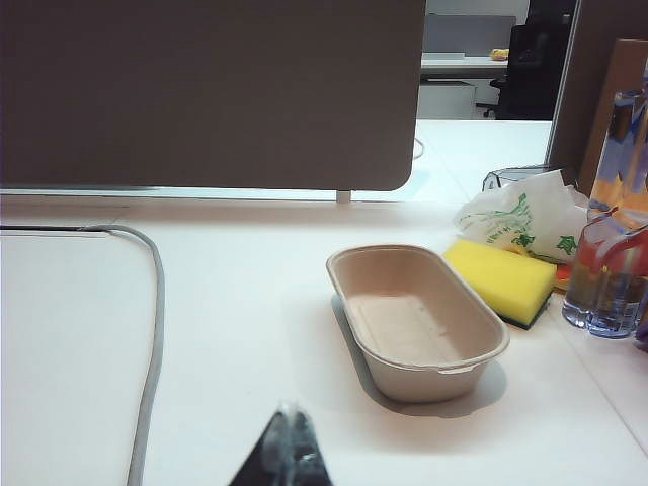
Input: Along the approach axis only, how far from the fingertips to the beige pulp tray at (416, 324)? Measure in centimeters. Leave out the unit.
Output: 24.9
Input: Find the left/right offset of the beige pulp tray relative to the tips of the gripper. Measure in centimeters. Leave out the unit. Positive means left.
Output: -8.1
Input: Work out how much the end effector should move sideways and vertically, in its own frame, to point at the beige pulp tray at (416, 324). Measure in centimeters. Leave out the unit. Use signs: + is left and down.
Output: -8.1, 19.4
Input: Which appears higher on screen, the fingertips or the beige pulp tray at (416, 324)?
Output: the beige pulp tray at (416, 324)
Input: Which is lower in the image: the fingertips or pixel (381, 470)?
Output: pixel (381, 470)
